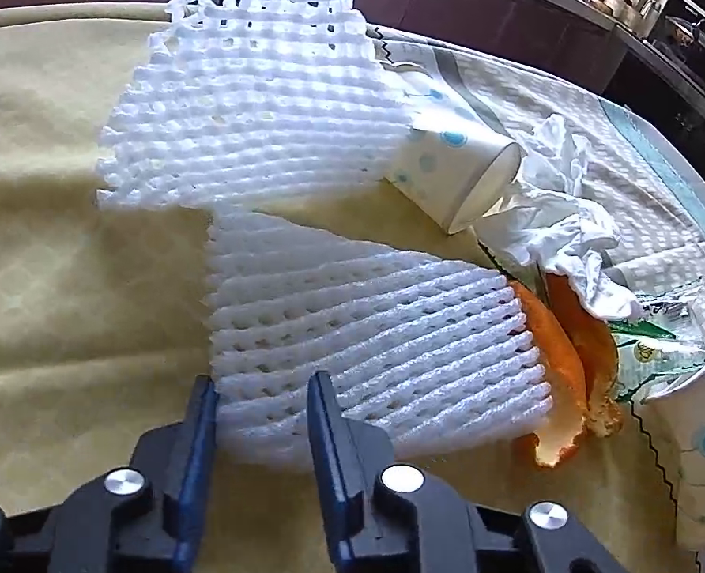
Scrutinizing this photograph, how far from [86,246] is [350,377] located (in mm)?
93

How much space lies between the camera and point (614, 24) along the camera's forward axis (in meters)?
1.22

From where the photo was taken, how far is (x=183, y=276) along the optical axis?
14.7 cm

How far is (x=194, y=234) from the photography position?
16.0cm

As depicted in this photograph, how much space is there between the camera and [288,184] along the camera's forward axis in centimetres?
17.5

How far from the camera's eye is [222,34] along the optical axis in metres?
0.12

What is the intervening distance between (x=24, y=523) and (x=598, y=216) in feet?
0.80

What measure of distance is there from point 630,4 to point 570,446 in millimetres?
2010

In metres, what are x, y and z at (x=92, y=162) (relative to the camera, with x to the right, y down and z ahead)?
(-0.096, -0.047, 0.158)

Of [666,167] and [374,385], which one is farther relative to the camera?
[666,167]

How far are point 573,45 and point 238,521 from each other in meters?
1.46

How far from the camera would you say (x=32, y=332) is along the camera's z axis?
11.3 centimetres

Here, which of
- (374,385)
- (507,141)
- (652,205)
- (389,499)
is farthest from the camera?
(652,205)

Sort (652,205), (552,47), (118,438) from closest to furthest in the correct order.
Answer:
(118,438)
(652,205)
(552,47)

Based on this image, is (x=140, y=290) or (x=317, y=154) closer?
(x=140, y=290)

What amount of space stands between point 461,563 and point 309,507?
64 millimetres

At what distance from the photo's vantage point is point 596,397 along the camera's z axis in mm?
185

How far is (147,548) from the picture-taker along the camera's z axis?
62 mm

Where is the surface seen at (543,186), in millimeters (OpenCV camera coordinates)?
(121, -59, 281)

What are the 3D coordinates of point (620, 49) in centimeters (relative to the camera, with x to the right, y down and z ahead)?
(90.6, -72.9, 125.3)

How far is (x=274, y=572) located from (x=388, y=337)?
7.3cm

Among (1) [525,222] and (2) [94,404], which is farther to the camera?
(1) [525,222]

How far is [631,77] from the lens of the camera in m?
1.29
